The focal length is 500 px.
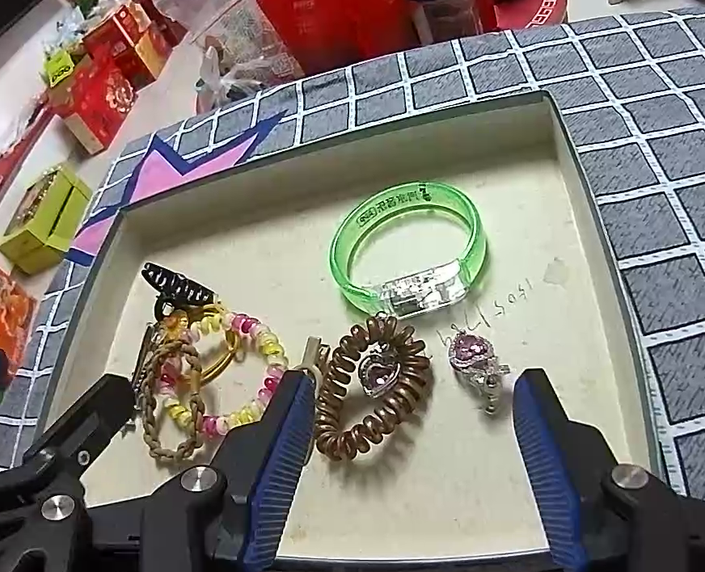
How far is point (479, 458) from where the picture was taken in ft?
0.568

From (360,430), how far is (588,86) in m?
0.248

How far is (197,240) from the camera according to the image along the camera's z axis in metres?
0.317

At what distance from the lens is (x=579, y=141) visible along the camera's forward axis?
0.799 feet

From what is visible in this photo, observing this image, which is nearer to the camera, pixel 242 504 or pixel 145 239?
pixel 242 504

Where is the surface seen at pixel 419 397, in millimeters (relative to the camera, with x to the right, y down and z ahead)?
(26, 44, 191)

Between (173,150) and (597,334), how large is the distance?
14.83 inches

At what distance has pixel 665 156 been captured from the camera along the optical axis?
21.5 cm

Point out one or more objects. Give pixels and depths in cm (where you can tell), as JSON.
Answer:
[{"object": "brown coil hair tie", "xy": [344, 435]}, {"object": "green bangle", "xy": [344, 265]}, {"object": "pink gem pendant", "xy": [474, 354], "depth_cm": 18.8}, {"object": "tray", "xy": [425, 483], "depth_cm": 17.6}]

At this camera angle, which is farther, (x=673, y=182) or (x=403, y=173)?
(x=403, y=173)

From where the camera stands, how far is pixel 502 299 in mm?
207

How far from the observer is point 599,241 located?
0.174 metres

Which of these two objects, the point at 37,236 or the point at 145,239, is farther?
the point at 37,236

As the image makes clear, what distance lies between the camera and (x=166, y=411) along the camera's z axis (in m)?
0.244

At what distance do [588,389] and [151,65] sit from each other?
261.7cm

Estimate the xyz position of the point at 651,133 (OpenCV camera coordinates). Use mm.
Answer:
(162, -83, 227)

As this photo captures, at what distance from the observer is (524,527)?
153mm

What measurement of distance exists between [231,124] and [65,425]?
314mm
